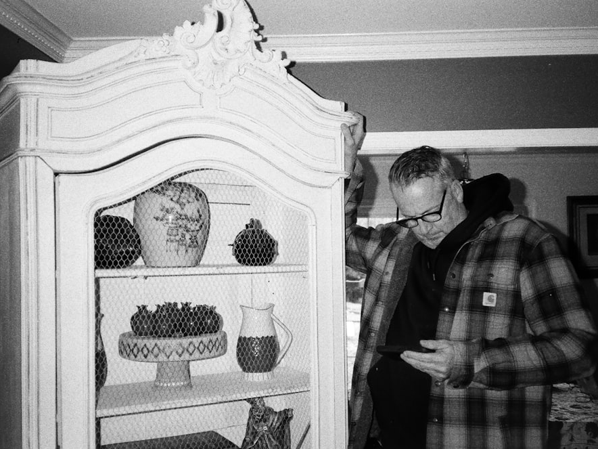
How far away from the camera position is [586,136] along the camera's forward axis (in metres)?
2.07

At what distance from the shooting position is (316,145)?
1.54 metres

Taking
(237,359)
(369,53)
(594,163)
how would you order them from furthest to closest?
(594,163)
(369,53)
(237,359)

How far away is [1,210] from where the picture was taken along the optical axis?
4.70ft

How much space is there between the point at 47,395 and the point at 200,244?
0.52 metres

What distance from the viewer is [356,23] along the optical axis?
1868 mm

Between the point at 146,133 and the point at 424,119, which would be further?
the point at 424,119

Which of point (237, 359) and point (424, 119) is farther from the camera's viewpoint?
point (424, 119)

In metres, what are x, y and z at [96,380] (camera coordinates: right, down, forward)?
(-0.51, 0.39, 1.35)

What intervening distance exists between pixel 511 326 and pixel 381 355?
1.24ft

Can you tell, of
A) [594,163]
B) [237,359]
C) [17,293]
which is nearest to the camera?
[17,293]

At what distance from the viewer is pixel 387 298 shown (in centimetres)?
164

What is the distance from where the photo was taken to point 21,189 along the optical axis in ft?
4.19

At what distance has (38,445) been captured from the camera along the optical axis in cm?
127

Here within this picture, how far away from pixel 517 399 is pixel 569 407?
1.75 meters

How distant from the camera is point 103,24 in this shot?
6.08 ft

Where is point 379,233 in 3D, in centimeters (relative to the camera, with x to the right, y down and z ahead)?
(27, 3, 180)

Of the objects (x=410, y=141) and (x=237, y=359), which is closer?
(x=237, y=359)

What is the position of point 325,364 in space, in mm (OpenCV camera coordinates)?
(76, 398, 1525)

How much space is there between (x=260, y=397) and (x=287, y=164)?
688 millimetres

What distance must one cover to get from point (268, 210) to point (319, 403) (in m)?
0.56

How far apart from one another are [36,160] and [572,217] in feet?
14.9

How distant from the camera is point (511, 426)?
1.43 m
